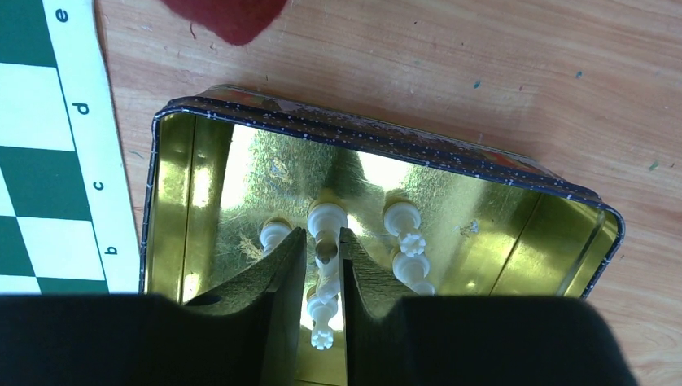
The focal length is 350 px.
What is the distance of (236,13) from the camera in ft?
0.46

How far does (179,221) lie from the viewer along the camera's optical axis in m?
0.16

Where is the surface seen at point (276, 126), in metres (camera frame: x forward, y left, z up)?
(0.107, 0.020, 0.020)

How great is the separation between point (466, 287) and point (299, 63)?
0.482 feet

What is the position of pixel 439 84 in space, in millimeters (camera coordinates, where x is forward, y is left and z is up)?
(156, -44, 48)

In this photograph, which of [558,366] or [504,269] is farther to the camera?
[504,269]

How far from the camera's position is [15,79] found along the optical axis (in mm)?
147

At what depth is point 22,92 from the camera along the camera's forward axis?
14.9cm

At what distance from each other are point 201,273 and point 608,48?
221mm

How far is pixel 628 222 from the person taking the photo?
7.43 inches

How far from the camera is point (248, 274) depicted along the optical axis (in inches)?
3.61

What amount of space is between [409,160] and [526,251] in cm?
10.6

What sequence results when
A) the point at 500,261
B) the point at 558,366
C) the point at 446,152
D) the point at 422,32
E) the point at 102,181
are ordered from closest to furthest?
the point at 558,366, the point at 446,152, the point at 422,32, the point at 102,181, the point at 500,261

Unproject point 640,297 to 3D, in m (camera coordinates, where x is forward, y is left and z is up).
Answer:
(0.210, -0.179, -0.063)

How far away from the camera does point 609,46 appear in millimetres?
152

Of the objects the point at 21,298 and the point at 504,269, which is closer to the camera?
the point at 21,298

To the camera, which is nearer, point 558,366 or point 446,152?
point 558,366

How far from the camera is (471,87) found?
0.16 meters

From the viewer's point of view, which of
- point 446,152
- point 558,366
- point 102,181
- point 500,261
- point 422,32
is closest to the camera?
point 558,366

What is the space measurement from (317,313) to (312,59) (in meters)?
0.12

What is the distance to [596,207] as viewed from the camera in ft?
0.43

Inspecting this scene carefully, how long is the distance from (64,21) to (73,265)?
123 mm

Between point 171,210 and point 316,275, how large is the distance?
0.268 ft
